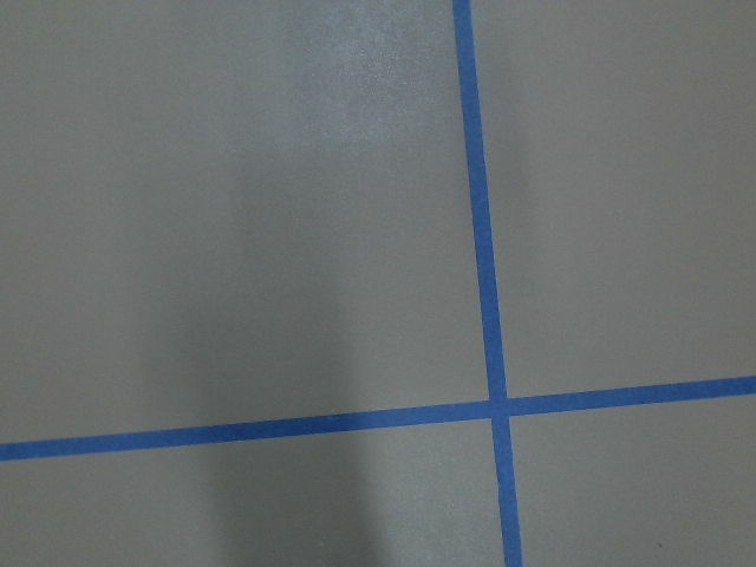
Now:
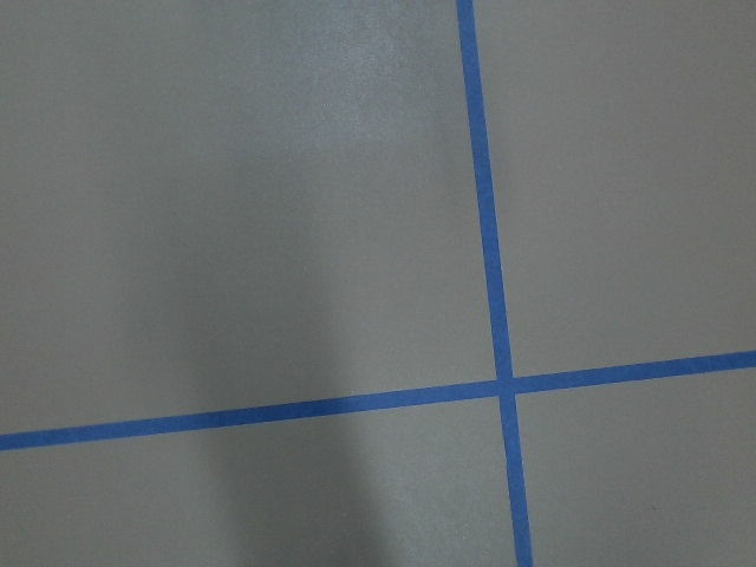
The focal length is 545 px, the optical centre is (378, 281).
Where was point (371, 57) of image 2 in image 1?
[360, 52]
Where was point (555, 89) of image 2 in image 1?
[556, 89]
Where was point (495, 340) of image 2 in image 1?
[488, 357]
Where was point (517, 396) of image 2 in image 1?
[511, 418]
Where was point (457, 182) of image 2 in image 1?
[450, 186]
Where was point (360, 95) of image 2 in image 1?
[348, 92]
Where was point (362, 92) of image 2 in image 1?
[349, 89]
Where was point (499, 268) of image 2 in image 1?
[493, 279]
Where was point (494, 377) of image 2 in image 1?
[486, 397]
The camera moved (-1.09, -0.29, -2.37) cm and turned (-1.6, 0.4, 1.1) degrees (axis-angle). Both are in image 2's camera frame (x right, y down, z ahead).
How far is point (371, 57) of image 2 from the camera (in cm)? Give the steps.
Same point in image 1: (360, 52)
Lens distortion: small
Without the rotation = (360, 52) rotated by (1.6, -0.4, -1.1) degrees = (351, 34)
Parallax in y = 34 - 57 = -23 px
Pixels from centre = 34 - 281 = -247 px
Depth = (focal length * move down - pixels from centre * move ahead) / parallax = (545 * (-0.29) - (-247) * (-2.37)) / (-23) = (-158.05 - 585.39) / (-23) = -743.44 / (-23) = 32.3 cm
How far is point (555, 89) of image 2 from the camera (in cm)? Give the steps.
Same point in image 1: (556, 89)
Lens distortion: small
Without the rotation = (556, 89) rotated by (1.6, -0.4, -1.1) degrees = (550, 69)
Parallax in y = 69 - 89 = -20 px
Pixels from centre = 69 - 281 = -212 px
Depth = (focal length * move down - pixels from centre * move ahead) / parallax = (545 * (-0.29) - (-212) * (-2.37)) / (-20) = (-158.05 - 502.44) / (-20) = -660.49 / (-20) = 33.0 cm
